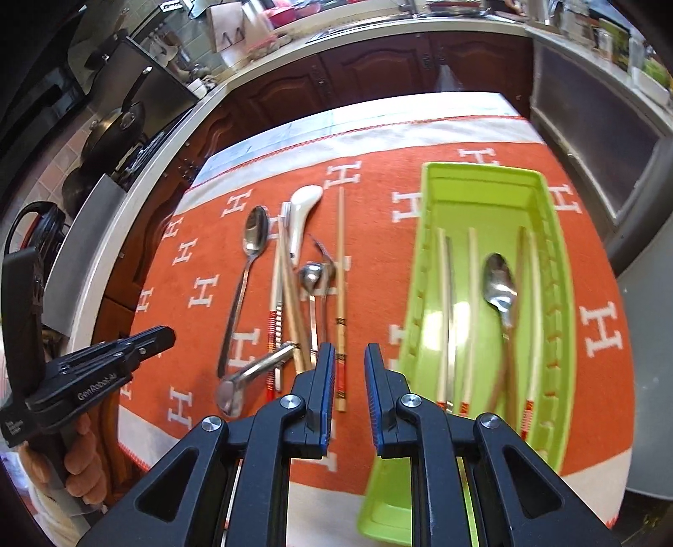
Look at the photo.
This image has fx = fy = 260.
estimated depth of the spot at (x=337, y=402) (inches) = 7.5
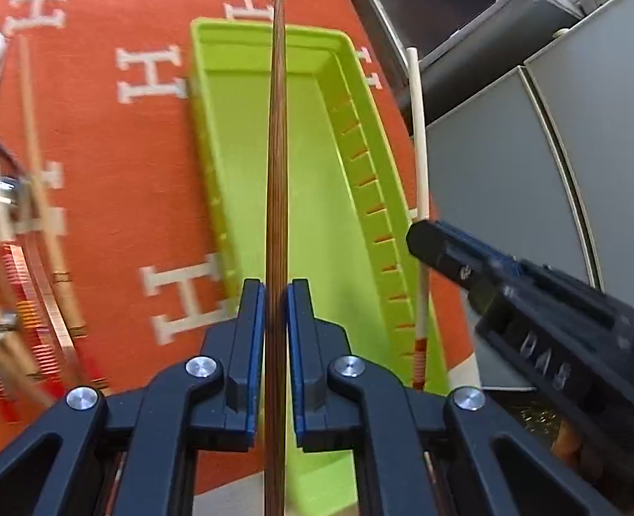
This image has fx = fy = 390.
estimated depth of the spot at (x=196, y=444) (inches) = 2.9
